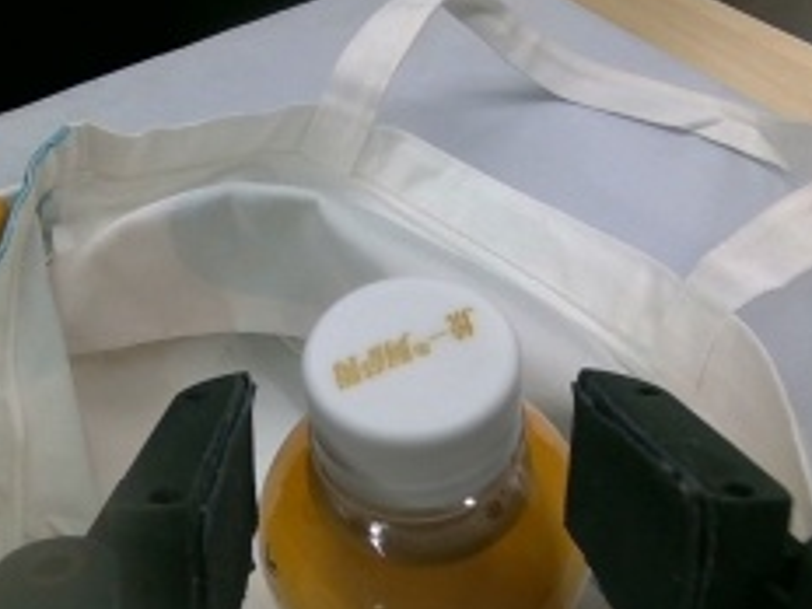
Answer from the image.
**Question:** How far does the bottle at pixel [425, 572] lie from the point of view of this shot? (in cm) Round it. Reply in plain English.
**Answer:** The depth of the bottle at pixel [425, 572] is 9 cm.

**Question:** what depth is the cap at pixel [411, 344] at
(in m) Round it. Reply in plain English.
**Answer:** Looking through the camera, the cap at pixel [411, 344] is about 0.08 m away.

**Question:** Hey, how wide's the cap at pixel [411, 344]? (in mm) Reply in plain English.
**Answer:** A grasp on the cap at pixel [411, 344] requires a jaw opening of about 22 mm.

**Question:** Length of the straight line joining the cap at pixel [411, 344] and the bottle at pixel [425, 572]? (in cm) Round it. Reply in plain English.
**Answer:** A straight line from the cap at pixel [411, 344] to the bottle at pixel [425, 572] would be 3 cm long.

